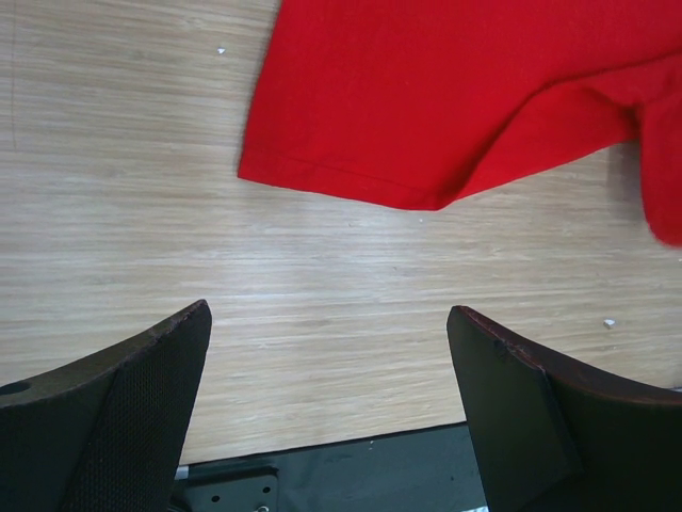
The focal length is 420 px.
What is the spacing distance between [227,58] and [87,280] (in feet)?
0.542

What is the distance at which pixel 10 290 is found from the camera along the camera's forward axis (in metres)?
0.253

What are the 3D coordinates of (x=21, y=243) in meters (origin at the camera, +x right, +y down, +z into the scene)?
(-0.192, -0.009, 0.248)

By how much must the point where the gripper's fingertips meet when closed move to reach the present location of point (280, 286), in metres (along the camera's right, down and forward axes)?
(-0.042, 0.002, 0.158)

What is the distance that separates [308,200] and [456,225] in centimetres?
12.6

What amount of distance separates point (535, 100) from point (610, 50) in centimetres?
8.0

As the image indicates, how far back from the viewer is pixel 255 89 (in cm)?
26.4

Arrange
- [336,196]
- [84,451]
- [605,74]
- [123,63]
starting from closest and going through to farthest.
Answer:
[84,451] → [123,63] → [336,196] → [605,74]

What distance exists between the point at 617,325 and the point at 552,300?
0.337ft

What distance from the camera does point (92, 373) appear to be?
81mm

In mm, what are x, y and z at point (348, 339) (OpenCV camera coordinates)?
(6, 66, 339)

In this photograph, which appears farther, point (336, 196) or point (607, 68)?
point (607, 68)

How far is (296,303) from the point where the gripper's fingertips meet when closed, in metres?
0.170

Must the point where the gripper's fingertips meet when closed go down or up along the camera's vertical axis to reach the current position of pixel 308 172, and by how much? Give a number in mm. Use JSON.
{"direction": "up", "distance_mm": 77}

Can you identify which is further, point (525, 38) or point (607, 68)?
point (607, 68)

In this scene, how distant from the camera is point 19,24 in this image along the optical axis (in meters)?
0.220

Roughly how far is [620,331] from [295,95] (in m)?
0.411

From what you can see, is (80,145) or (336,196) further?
(336,196)

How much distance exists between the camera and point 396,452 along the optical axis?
386 millimetres

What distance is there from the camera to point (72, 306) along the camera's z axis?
0.876 feet

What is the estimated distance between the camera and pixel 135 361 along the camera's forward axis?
0.090m

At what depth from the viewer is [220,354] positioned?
1.010 ft

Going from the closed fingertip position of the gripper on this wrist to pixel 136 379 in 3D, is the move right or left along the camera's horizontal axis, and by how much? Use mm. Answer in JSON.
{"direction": "left", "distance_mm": 41}

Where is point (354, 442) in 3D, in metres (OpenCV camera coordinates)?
(0.011, 0.163, 0.369)

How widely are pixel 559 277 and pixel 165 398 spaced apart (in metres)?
0.380

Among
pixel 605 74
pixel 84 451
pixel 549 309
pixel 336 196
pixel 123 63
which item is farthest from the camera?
pixel 549 309

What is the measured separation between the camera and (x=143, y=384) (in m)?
0.093
